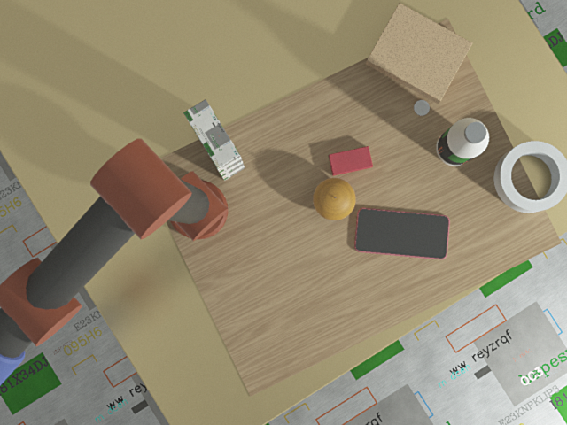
**Estimate the distance between the camera and the coin at (421,107). I need it in meters. Tell me briefly.**
Approximately 1.62 metres.

**Guess how far the bottle at (462,142) is from the lens. I need it in meters. Tell me briefly.**
About 1.47 metres from the camera.

**What's the depth to point (45,67)? I need it in meters. Tell me briefly.**
1.63 metres.

**Any idea how far the block at (350,160) is from the bottle at (462,142)? I need it in meters. Tell me briefly.**
Close to 0.20 metres.

**What distance separates the block at (350,160) from the camera? I need it in meters. Tell me briefly.**
Depth: 1.60 metres.

**Tell me the distance from the viewpoint to point (342,176). I need it in meters. Tell me briefly.**
About 1.62 metres from the camera.

**Could you estimate how far the box at (418,53) is from the camera? I need it in meters. Answer in a sentence.**
The depth is 1.60 metres.

**Find the depth of point (508,204). I need it in meters. Tell me briefly.**
Looks like 1.60 metres.

